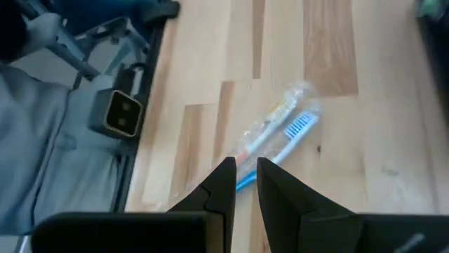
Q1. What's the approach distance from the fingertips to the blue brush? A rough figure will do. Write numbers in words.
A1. Ten centimetres

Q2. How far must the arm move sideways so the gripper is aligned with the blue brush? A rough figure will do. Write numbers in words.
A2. Six centimetres to the right

